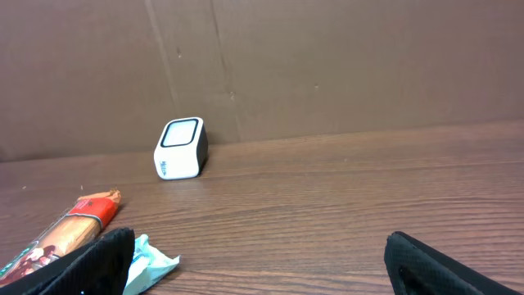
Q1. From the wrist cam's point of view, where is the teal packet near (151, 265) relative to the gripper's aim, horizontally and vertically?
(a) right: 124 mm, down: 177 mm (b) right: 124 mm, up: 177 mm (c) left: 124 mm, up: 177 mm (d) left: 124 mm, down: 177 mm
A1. d

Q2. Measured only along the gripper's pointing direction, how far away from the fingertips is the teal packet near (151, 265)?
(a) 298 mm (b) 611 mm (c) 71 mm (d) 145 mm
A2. d

